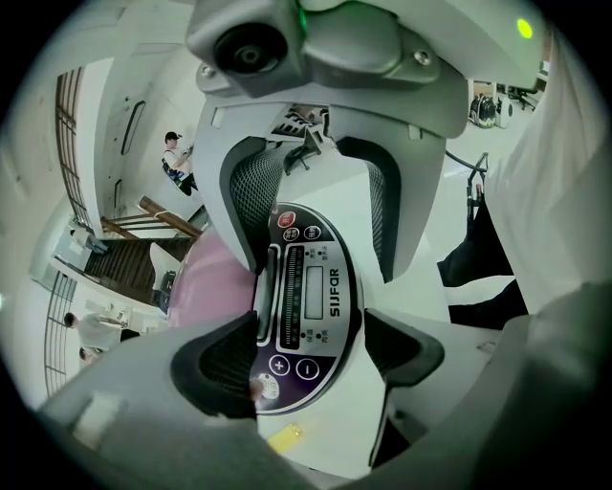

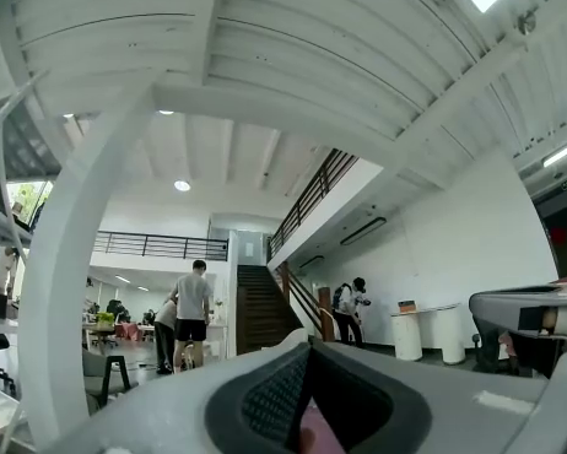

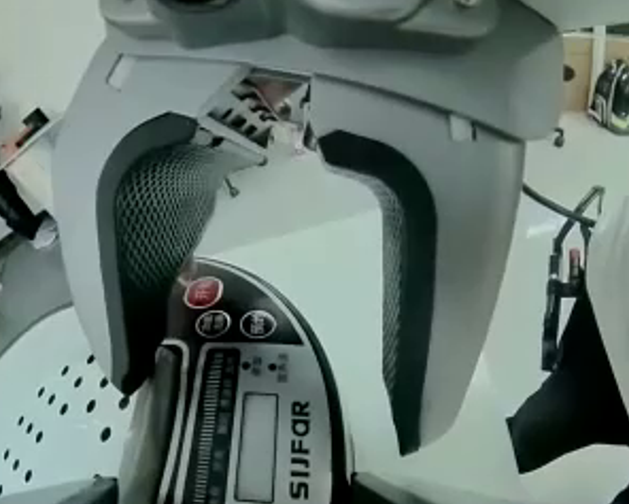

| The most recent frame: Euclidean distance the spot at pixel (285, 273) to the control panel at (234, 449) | 37 cm. |
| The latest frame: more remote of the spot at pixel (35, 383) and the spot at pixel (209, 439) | The spot at pixel (35, 383). |
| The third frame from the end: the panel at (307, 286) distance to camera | 11 cm. |
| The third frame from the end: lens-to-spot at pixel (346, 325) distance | 9 cm. |
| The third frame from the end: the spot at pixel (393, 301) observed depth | 24 cm. |
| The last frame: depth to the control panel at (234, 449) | 9 cm. |
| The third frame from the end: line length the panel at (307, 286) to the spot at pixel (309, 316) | 2 cm. |
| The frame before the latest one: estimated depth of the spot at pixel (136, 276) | 497 cm. |
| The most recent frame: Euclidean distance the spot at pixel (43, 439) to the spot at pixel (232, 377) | 22 cm. |
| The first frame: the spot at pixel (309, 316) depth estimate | 10 cm. |
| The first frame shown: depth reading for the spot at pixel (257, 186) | 11 cm. |
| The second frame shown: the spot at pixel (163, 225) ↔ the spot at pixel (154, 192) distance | 137 cm. |
